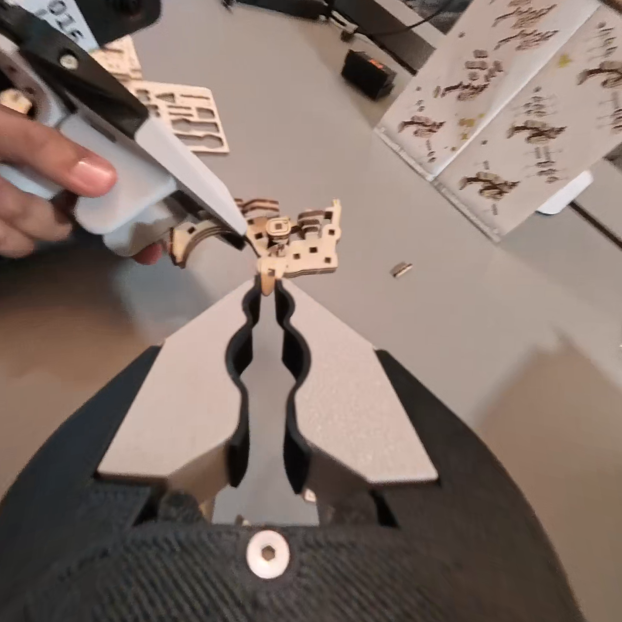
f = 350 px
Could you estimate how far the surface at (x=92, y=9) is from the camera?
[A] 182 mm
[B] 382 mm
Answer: [A]
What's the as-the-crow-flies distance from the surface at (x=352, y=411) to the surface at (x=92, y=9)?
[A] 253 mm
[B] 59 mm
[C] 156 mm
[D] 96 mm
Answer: [A]
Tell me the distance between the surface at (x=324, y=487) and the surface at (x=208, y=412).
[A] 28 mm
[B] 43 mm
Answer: [A]
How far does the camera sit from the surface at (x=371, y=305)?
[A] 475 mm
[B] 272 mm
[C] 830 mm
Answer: [B]
